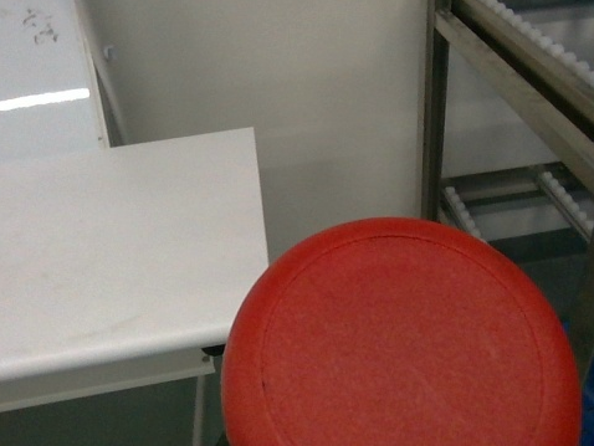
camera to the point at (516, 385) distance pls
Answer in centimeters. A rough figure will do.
6 cm
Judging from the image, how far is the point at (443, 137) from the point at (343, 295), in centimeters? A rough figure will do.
112 cm
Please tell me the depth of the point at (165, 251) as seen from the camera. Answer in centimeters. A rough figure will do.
60 cm
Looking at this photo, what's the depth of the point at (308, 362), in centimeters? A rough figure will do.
7 cm
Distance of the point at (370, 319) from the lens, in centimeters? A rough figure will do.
7 cm
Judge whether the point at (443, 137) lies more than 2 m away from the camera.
no
